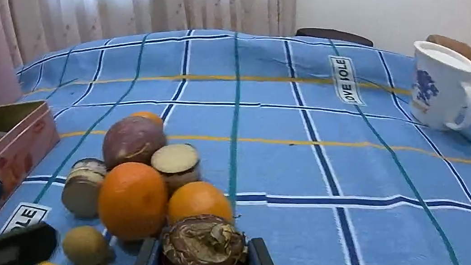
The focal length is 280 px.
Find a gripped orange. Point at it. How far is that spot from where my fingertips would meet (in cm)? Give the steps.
Where the fingertips would meet: pixel (203, 250), depth ≈ 12.9 cm
Gripped orange: pixel (134, 194), depth ≈ 14.9 cm
Ahead = object depth - fingertip depth = 14.9 - 12.9 = 2.0 cm
Right of the fingertips ≈ -3.8 cm
Down from the fingertips ≈ -2.5 cm
Distance = √(ahead² + right² + down²) = √(2.0² + (-3.8)² + (-2.5)²) = 5.0 cm
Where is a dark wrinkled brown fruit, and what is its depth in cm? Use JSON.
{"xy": [204, 251], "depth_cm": 10.8}
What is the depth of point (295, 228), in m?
0.165
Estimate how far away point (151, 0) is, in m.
1.206
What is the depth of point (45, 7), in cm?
85.6
